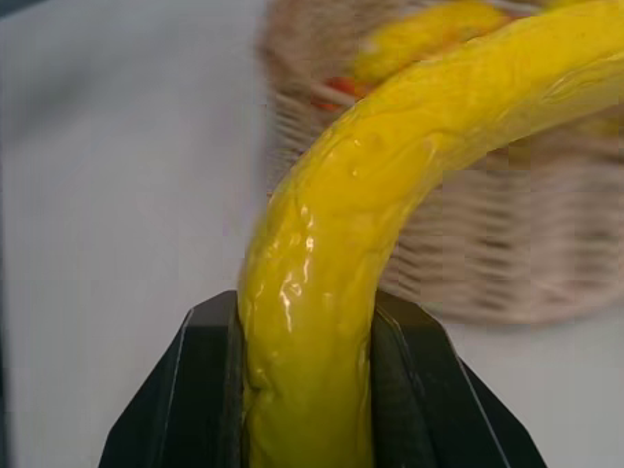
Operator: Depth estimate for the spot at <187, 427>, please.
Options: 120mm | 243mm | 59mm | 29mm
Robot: 59mm
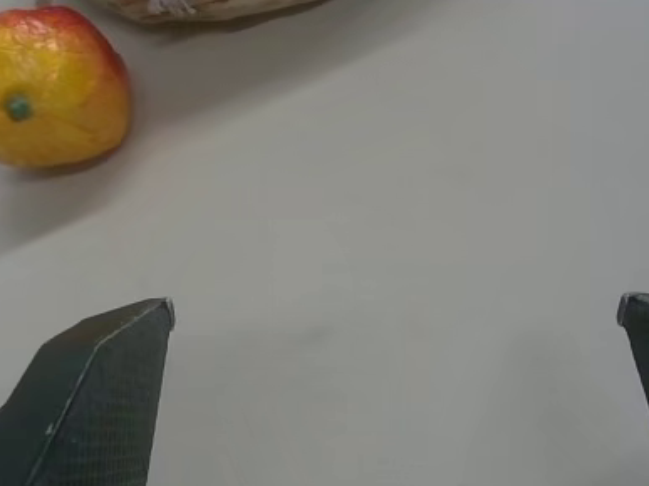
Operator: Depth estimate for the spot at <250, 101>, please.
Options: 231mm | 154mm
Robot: 231mm
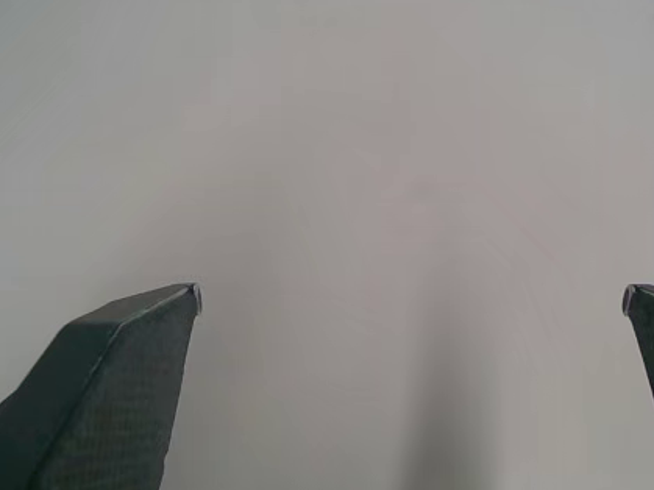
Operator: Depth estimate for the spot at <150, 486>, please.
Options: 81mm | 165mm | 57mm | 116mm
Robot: 81mm
